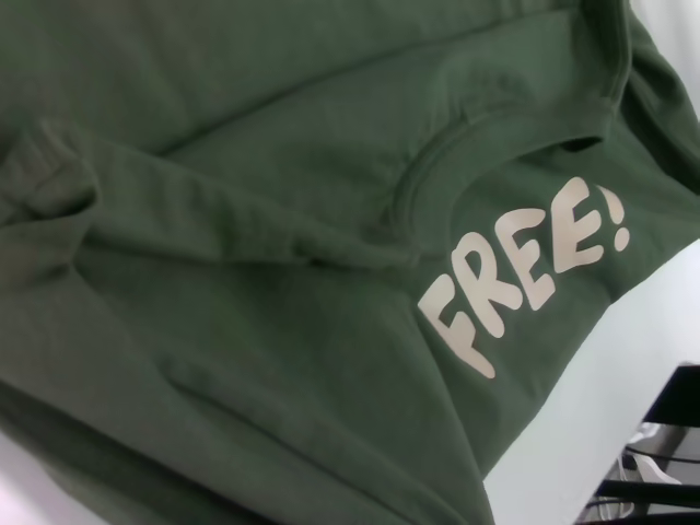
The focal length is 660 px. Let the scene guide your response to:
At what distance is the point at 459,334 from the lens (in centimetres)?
29.1

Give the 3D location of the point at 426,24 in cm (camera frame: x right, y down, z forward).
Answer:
(4.0, -11.5, 31.9)

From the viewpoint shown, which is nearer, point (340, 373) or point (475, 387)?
point (340, 373)

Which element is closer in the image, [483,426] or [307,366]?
[307,366]

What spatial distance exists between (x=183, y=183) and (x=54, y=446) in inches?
3.32

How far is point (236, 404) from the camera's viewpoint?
0.206m

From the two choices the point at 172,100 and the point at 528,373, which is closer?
the point at 172,100

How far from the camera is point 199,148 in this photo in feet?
0.727

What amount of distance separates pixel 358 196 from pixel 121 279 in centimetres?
10.4

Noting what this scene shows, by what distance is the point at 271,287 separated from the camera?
0.761ft

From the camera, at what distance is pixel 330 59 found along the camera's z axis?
0.273 metres

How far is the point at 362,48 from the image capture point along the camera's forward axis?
0.288m

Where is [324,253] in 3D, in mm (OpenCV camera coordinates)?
(-7, -5, 240)

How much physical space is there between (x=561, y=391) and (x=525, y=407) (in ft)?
0.157

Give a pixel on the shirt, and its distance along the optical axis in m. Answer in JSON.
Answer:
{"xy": [219, 328], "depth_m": 0.214}

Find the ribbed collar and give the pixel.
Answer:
(438, 164)

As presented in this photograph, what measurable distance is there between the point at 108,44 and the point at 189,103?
0.099 ft

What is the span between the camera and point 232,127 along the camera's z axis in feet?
0.761

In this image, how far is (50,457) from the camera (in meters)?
0.179
